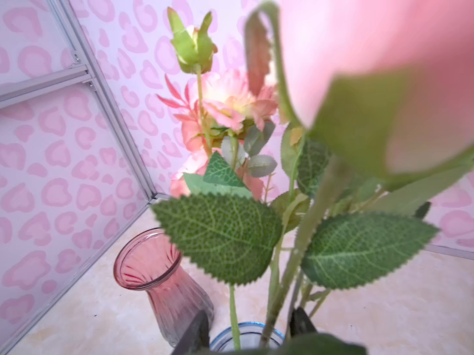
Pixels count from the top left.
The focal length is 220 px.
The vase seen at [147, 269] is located 30 centimetres from the end effector's fingertips.
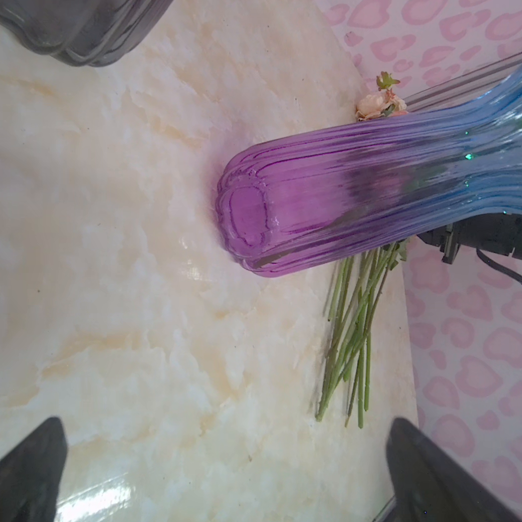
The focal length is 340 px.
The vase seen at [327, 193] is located 17 centimetres from the end effector's fingertips.
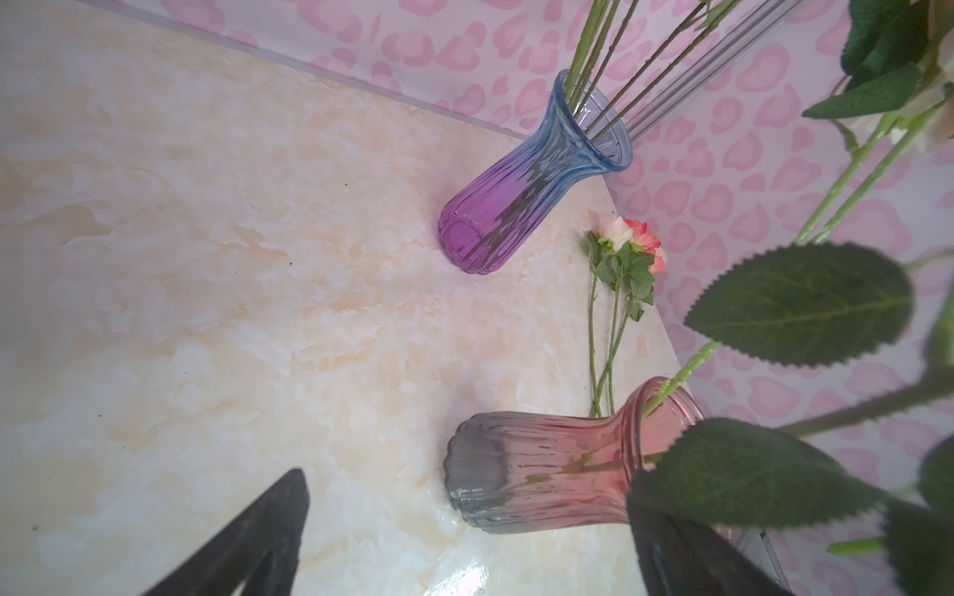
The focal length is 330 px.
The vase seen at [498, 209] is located 31 centimetres from the end effector's fingertips.
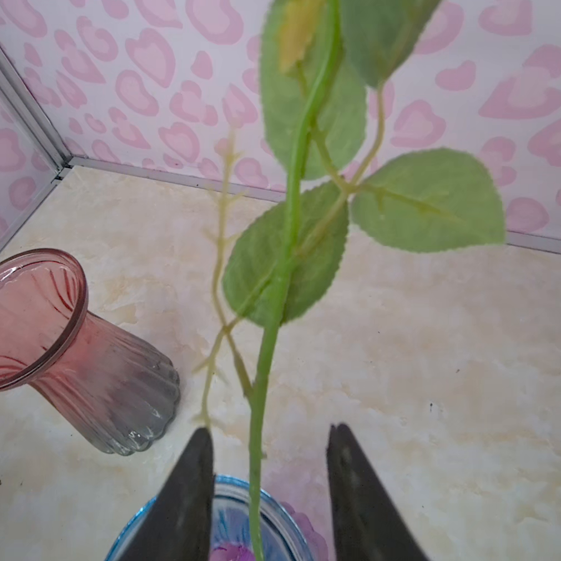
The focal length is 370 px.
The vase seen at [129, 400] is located 28 centimetres from the end effector's fingertips.
